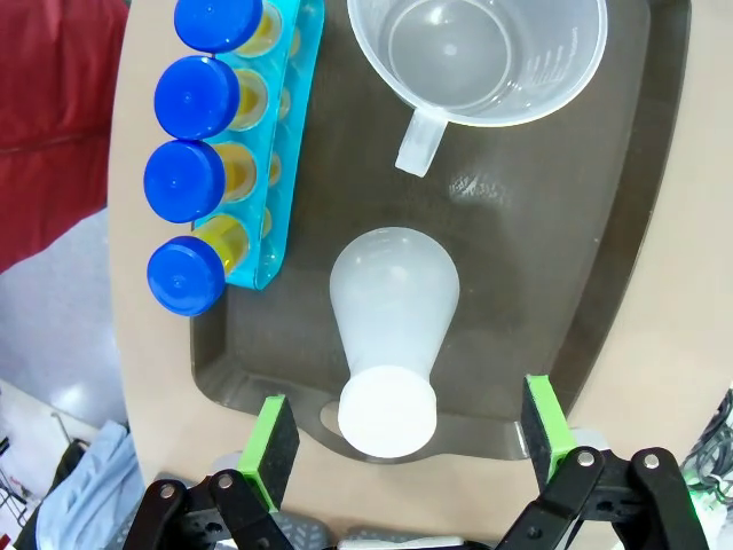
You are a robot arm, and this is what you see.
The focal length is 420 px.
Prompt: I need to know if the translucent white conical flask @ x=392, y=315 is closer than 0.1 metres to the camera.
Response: No

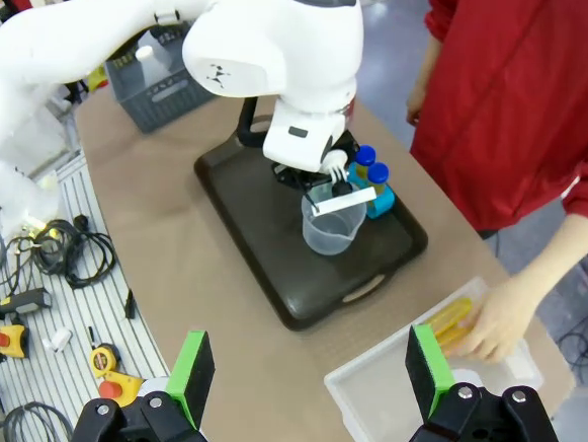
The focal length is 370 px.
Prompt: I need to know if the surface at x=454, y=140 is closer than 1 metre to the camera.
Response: Yes

